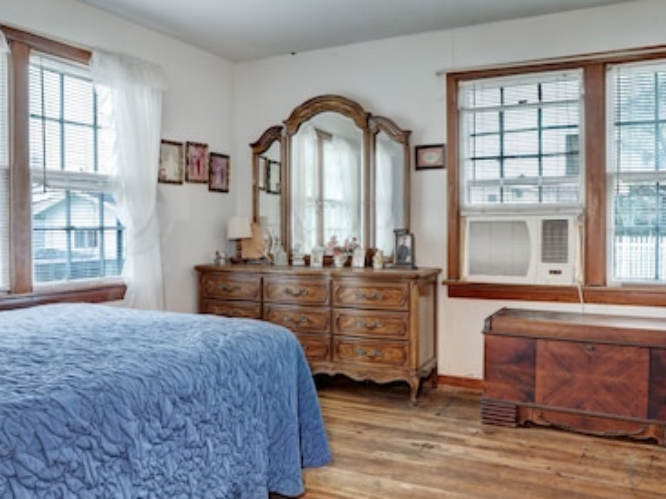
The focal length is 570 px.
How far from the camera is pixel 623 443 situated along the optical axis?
3.17 meters

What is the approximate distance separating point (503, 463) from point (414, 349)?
1.05 m

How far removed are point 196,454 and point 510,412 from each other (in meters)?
2.07

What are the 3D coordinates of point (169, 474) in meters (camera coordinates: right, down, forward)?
(-0.56, 0.78, 1.98)

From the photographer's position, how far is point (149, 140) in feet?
12.7

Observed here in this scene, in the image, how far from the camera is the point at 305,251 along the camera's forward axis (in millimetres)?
4536

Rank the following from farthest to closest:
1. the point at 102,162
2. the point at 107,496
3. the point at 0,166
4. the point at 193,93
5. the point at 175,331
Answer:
the point at 193,93 > the point at 102,162 > the point at 0,166 > the point at 175,331 > the point at 107,496

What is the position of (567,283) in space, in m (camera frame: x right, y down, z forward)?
(1.56, 0.23, 3.80)

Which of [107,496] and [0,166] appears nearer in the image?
[107,496]

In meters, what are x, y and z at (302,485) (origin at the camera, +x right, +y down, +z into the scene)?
(-0.14, 1.05, 2.55)

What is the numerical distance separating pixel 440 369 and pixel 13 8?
3.58m

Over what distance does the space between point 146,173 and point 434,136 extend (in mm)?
2066

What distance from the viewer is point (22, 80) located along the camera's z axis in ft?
10.5

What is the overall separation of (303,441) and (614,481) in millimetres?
1474

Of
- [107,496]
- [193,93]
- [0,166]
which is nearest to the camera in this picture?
[107,496]

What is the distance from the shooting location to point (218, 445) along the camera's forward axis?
219cm

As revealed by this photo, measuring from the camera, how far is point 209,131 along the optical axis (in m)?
4.61

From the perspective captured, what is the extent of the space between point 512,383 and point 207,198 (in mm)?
2683

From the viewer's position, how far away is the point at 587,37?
372cm

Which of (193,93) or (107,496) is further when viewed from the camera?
(193,93)

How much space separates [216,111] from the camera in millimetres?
4696

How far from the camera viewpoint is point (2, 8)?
3100 millimetres

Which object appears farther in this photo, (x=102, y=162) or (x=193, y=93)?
(x=193, y=93)
